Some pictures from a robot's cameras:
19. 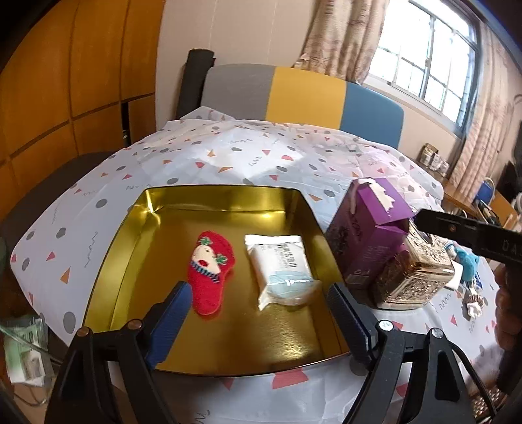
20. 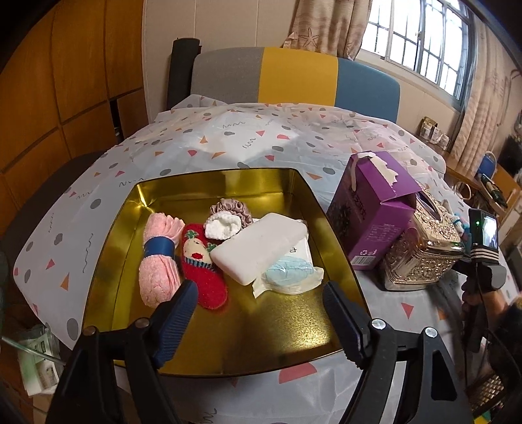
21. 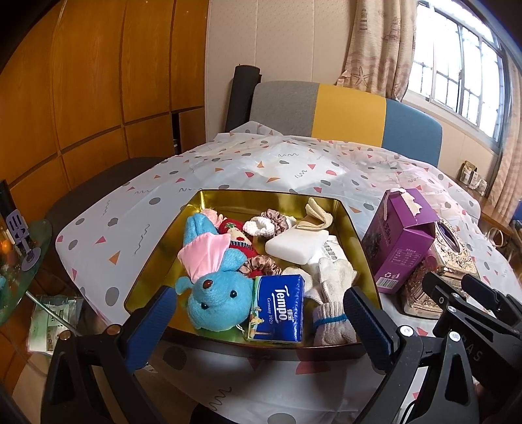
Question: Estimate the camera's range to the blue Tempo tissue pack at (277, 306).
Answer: 18.9 centimetres

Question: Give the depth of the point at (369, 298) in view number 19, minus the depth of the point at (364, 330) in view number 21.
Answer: 17.2 centimetres

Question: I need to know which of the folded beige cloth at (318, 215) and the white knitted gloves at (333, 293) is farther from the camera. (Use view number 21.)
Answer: The folded beige cloth

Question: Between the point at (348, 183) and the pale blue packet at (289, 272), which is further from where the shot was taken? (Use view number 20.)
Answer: The point at (348, 183)

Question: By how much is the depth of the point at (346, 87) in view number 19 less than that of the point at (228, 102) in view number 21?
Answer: 48.4 centimetres

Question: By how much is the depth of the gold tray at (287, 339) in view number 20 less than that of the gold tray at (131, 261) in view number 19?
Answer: 6.4 centimetres

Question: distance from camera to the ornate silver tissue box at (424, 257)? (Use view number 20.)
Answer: 17.4 centimetres

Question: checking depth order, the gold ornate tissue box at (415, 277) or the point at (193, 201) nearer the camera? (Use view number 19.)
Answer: The gold ornate tissue box at (415, 277)

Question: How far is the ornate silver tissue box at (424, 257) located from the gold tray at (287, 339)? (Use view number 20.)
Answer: 18.3 centimetres

